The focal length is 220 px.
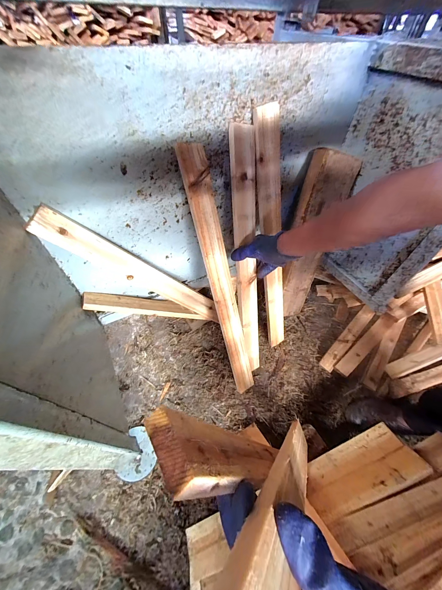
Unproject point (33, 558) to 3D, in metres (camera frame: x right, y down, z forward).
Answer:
(-0.376, 0.527, 0.443)

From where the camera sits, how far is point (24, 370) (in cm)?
22.6

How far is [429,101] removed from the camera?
1.392 feet

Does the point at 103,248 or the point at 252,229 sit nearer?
the point at 103,248

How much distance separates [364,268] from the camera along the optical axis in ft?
2.224

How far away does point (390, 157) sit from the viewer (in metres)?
0.515

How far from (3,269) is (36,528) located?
0.578 metres

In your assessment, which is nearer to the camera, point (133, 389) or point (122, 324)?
point (133, 389)

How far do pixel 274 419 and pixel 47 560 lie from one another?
55.5 cm

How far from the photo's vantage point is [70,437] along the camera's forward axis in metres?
0.256

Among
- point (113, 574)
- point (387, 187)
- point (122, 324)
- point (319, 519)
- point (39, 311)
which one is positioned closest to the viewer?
point (387, 187)

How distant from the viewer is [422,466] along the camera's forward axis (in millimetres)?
416

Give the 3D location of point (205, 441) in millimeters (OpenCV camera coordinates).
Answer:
(-12, 114, 171)

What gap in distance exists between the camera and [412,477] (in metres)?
0.412

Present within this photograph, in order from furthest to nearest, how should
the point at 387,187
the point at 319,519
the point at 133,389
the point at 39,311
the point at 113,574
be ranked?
the point at 133,389
the point at 113,574
the point at 319,519
the point at 39,311
the point at 387,187

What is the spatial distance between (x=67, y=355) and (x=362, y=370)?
2.519 feet

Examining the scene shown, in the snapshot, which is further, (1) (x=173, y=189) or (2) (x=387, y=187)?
(1) (x=173, y=189)

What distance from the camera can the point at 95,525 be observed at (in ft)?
1.561

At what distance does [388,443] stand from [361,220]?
48.0 centimetres

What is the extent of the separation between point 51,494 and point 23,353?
0.503 meters

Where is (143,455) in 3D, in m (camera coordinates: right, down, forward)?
(-0.193, 0.397, 0.549)

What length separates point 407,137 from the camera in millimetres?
476

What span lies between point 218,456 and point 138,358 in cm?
59.6
